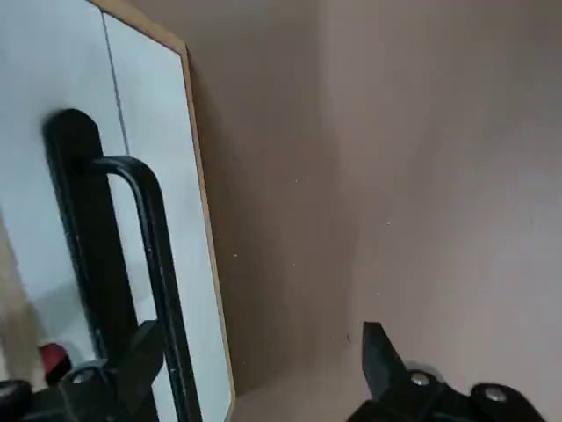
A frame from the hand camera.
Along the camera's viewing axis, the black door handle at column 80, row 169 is 14.6 cm out.
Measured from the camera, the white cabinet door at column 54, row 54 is 14.4 cm away.
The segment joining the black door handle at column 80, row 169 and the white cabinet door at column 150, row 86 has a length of 9.7 cm.
